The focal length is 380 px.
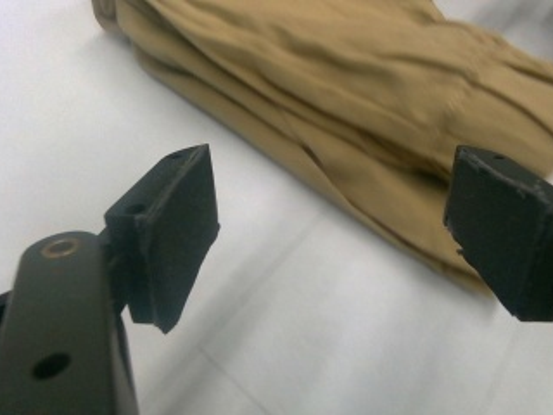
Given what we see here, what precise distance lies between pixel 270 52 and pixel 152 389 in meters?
0.143

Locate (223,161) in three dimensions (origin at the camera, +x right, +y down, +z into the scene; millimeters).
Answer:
(-23, -20, 169)

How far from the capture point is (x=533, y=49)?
0.778ft

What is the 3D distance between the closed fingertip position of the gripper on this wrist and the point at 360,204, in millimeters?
61

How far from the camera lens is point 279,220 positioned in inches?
6.22

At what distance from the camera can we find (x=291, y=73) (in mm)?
167

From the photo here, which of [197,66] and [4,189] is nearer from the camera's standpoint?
[4,189]

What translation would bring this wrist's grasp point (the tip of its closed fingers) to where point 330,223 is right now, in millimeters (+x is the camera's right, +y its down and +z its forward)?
(10, 12, 53)

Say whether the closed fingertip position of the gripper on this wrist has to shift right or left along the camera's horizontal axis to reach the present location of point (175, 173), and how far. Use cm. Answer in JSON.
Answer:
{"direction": "left", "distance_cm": 3.7}

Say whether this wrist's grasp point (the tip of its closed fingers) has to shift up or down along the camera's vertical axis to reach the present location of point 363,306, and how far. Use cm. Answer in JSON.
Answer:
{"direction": "down", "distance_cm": 4.3}

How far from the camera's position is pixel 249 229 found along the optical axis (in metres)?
0.155

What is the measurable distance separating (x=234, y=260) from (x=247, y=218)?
0.061 feet

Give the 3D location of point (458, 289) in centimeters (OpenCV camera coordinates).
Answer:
(7.7, 3.4, 15.1)

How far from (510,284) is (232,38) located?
0.493 feet

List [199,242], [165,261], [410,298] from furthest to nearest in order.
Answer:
[410,298] > [199,242] > [165,261]

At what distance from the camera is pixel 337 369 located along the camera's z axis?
13.3cm

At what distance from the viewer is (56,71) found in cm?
18.2

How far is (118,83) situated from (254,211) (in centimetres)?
9.2

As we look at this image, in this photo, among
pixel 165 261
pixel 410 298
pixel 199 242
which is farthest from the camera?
pixel 410 298

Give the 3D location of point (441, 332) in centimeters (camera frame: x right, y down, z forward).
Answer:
(6.5, 4.9, 14.2)

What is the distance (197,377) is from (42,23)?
0.610ft

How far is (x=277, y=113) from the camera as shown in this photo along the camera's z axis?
173mm

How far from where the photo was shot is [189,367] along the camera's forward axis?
0.130 m

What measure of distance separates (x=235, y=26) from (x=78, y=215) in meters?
0.108

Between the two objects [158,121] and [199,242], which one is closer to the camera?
[199,242]

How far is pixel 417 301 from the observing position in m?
0.147

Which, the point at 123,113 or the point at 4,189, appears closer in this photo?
the point at 4,189
